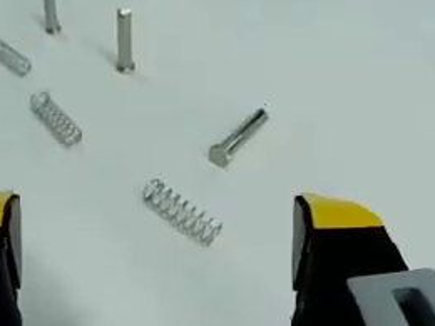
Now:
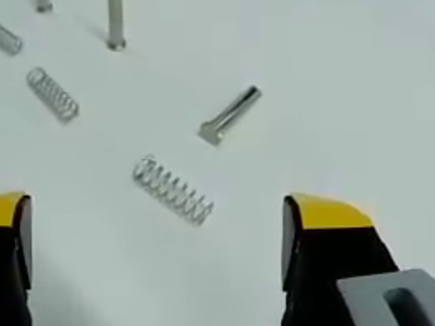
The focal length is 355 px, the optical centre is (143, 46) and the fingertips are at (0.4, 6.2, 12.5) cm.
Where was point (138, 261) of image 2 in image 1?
[146, 281]
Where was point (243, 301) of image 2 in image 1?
[250, 319]
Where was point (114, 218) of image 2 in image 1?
[122, 239]
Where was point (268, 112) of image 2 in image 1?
[275, 134]
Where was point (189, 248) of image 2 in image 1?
[198, 269]
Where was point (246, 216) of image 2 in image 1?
[255, 235]
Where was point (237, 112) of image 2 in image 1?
[246, 134]
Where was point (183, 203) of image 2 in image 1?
[192, 224]
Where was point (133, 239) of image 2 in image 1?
[141, 260]
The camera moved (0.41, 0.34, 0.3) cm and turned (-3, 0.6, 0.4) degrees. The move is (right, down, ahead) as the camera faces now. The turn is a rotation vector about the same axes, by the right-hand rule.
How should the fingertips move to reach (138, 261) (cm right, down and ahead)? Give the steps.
In image 1: (146, 281)
Lens distortion: too large to triangulate
Depth ≈ 16.2 cm
Right of the camera ≈ -0.3 cm
Down from the camera ≈ 11.3 cm
Offset = (right, down, depth) - fingertips = (-0.3, 11.3, 16.2) - (0.4, 6.2, 12.5) = (-0.7, 5.1, 3.7) cm
Between the fingers? no
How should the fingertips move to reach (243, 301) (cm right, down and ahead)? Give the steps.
In image 1: (250, 319)
Lens distortion: too large to triangulate
Depth ≈ 14.1 cm
Right of the camera ≈ 5.1 cm
Down from the camera ≈ 13.0 cm
Offset = (right, down, depth) - fingertips = (5.1, 13.0, 14.1) - (0.4, 6.2, 12.5) = (4.7, 6.8, 1.6) cm
Between the fingers? no
